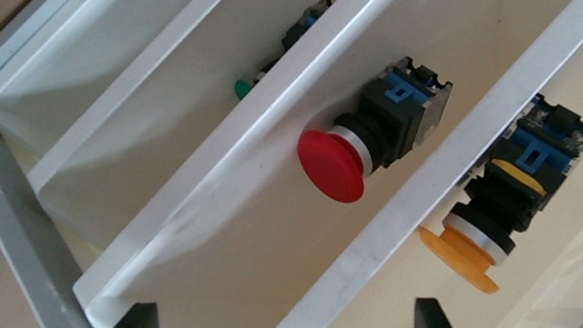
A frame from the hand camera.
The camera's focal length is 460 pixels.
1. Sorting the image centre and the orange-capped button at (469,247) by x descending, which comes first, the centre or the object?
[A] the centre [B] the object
B
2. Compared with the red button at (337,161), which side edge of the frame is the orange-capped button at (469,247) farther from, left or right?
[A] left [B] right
A
